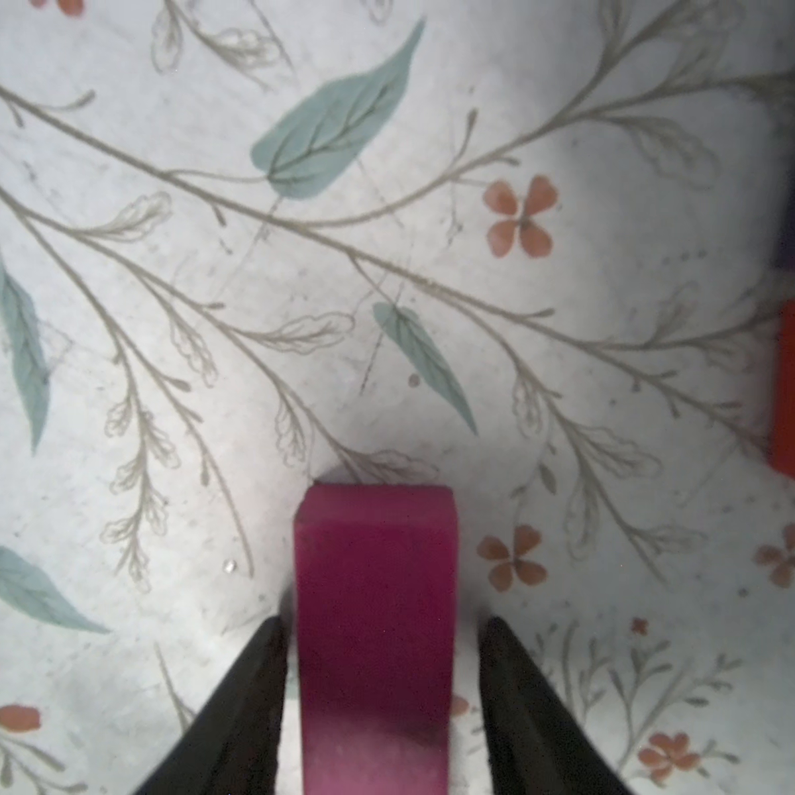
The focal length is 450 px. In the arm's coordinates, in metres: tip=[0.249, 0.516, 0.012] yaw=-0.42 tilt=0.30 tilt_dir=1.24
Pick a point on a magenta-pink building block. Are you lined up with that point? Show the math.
Magenta-pink building block: at (375, 585)
Going straight down, the gripper lands at: (389, 643)
Gap right in the picture ≈ -0.002 m
Gap up in the picture ≈ 0.022 m
Picture right, in the arm's axes = (cos(yaw), sin(yaw)) = (cos(-0.42), sin(-0.42)) = (0.913, -0.408)
Picture up, in the arm's axes = (-sin(yaw), cos(yaw)) = (0.408, 0.913)
Move = gap right × picture right + gap up × picture up = -0.002 × (0.913, -0.408) + 0.022 × (0.408, 0.913) = (0.007, 0.021) m
Goal = tip + move = (0.249, 0.516) + (0.007, 0.021) = (0.256, 0.537) m
Length of the move = √(0.007² + 0.021²) = 0.022 m
Lined up (within 0.02 m)? 0.022 ≥ 0.02, so no
